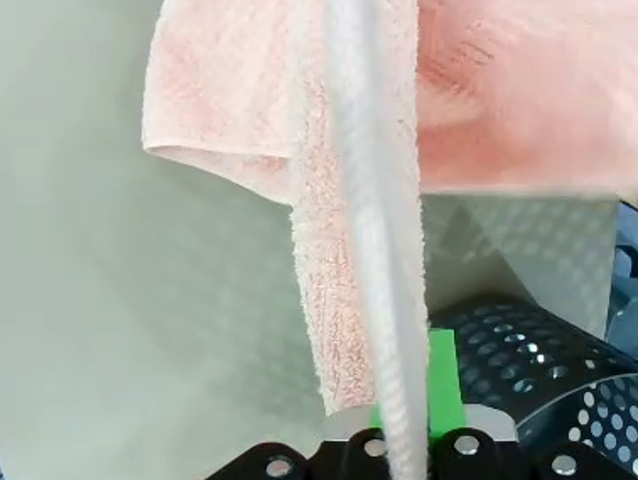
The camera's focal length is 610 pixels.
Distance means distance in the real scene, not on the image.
**Question:** Straight-line distance, the spot at column 613, row 289 to the spot at column 265, row 169? A rough figure will do.
**Answer:** About 975mm.

**Question:** How far from the camera would you say the spot at column 513, row 387 is? A rough figure will do.
**Answer:** About 359mm.

**Question:** Compute the norm of the vector from the spot at column 485, row 367 to the spot at column 508, row 256. A rough figure will do.
**Answer:** About 145mm.

**Question:** i need the depth for the spot at column 61, row 303
A rough figure will do.
**Answer:** About 471mm.

**Question:** Of the spot at column 613, row 289 and the spot at column 265, row 169, which sits deeper in the scene?
**Answer:** The spot at column 613, row 289.

